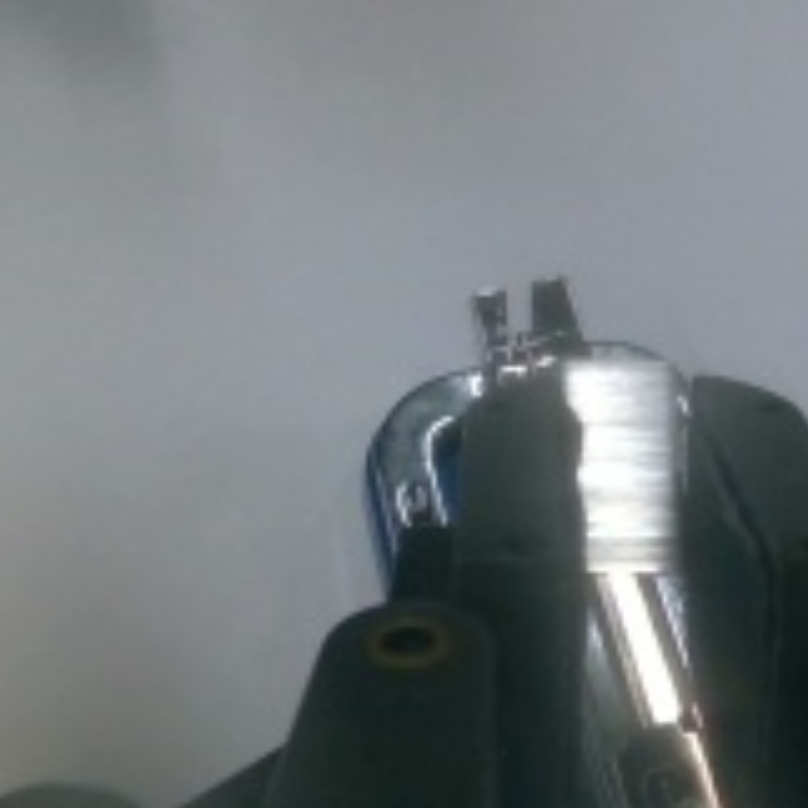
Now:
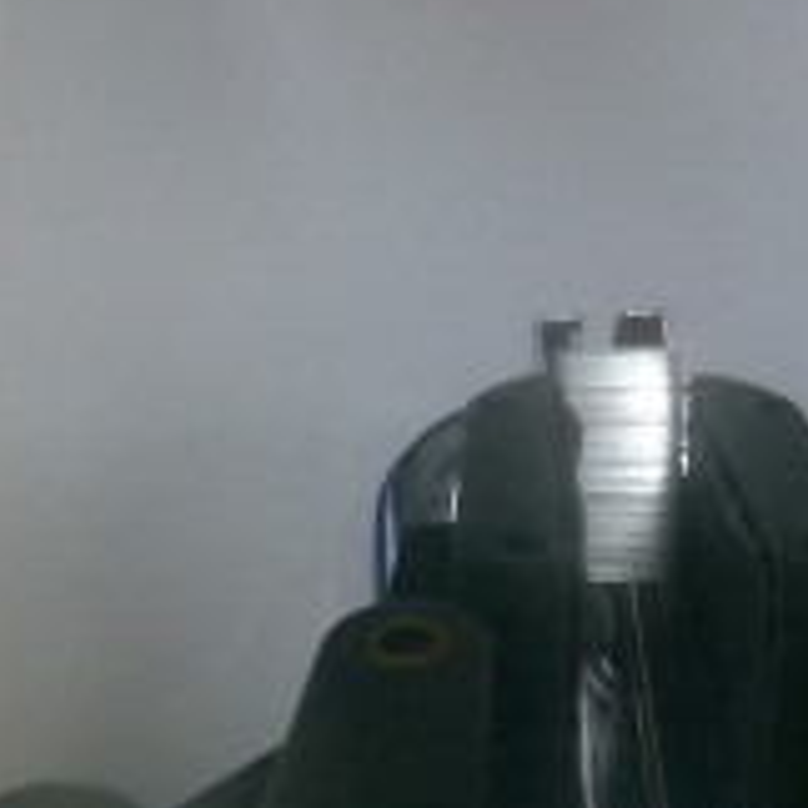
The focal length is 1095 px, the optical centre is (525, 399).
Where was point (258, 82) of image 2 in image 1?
[207, 162]
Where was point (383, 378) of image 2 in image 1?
[359, 378]
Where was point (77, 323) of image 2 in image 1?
[95, 377]
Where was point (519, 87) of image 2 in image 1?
[426, 132]
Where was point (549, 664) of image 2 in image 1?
on the gripper
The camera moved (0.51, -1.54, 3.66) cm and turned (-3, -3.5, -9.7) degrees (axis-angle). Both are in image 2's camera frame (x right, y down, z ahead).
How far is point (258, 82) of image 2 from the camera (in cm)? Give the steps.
In image 1: (207, 162)
Lens distortion: small
Without the rotation = (207, 162) rotated by (3, 3.5, 9.7) degrees = (323, 61)
Disparity in x = 323 - 258 = 65 px
Pixels from centre = 323 - 525 = -202 px
Depth = (focal length * move right - pixels from centre * move ahead) / disparity = (1095 * 0.51 - (-202) * 3.66) / 65 = (558.45 - (-739.32)) / 65 = 1297.77 / 65 = 20.0 cm
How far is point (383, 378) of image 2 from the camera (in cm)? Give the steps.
In image 1: (359, 378)
Lens distortion: small
Without the rotation = (359, 378) rotated by (3, 3.5, 9.7) degrees = (437, 299)
Disparity in y = 299 - 378 = -79 px
Pixels from centre = 299 - 399 = -100 px
Depth = (focal length * move down - pixels from centre * move ahead) / disparity = (1095 * (-1.54) - (-100) * 3.66) / (-79) = (-1686.3 - (-366)) / (-79) = -1320.3 / (-79) = 16.7 cm
